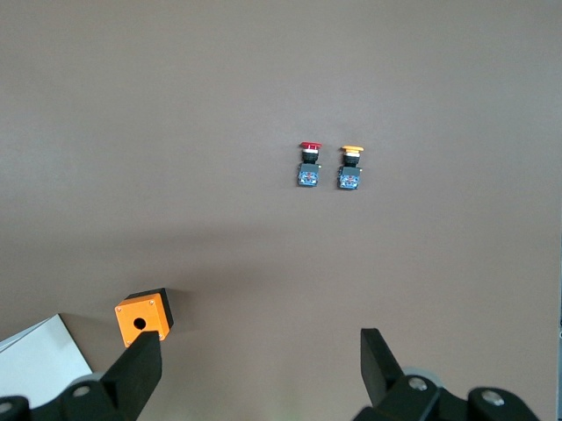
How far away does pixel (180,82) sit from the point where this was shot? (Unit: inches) 24.0 inches
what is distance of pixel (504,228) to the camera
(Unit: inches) 26.1 inches
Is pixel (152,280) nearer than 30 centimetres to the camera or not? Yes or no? No
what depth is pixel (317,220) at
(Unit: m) 0.648 metres
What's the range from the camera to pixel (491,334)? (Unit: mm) 689 millimetres
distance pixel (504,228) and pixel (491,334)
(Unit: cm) 22.1 centimetres
